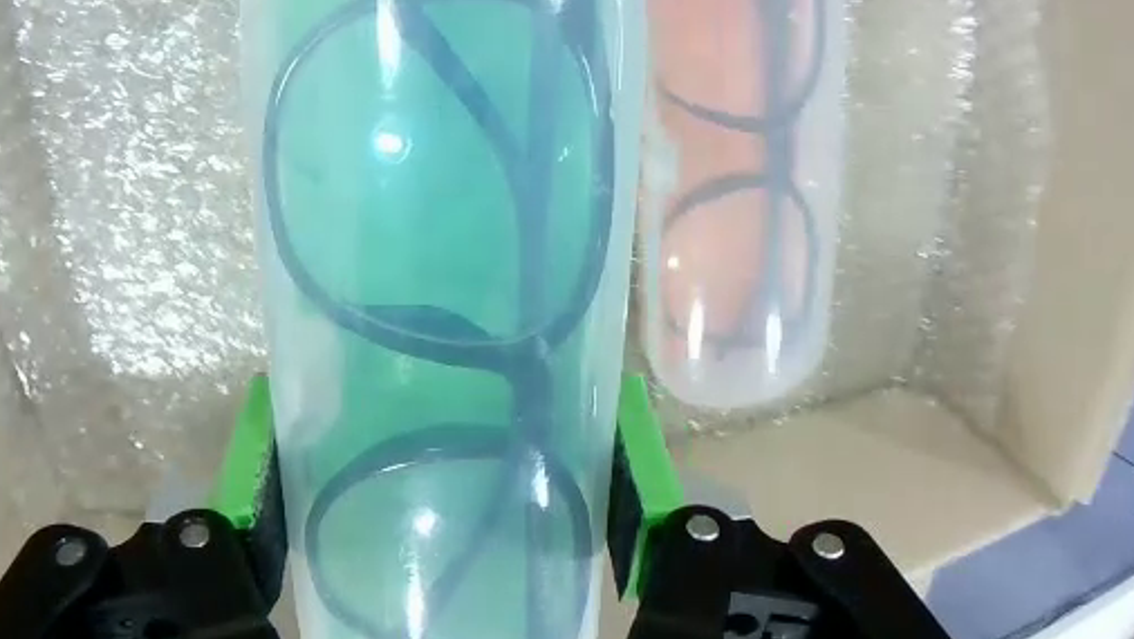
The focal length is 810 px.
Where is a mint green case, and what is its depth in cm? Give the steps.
Position in the image: (442, 265)
Endpoints: (265, 293), (624, 293)
Size in the image = 624 - 265 = 359 px
Physical size ≈ 5.2 cm
Depth = focal length × physical size / size in the image = 810 × 5.2 / 359 = 11.7 cm
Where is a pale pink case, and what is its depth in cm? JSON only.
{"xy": [740, 178], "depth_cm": 22.6}
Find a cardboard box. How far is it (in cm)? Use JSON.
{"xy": [1121, 110], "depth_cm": 19.9}
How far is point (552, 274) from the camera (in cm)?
11.2
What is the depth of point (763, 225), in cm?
23.2
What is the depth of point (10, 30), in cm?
19.0
